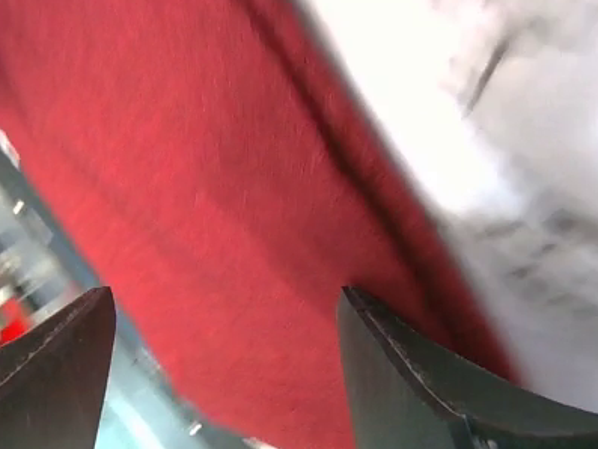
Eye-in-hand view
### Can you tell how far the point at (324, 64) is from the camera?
The distance from the camera to the point at (324, 64) is 115 mm.

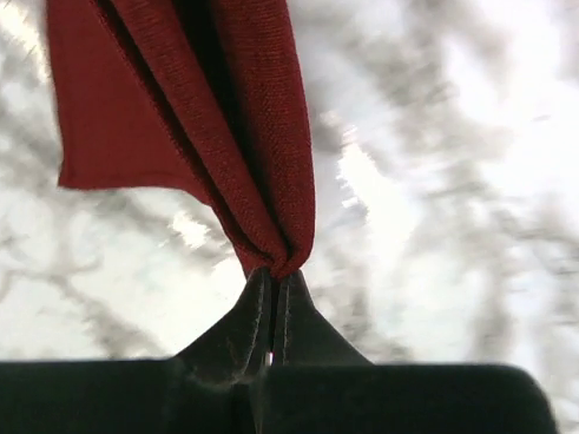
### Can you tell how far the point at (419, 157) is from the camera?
The distance from the camera to the point at (419, 157) is 296 mm.

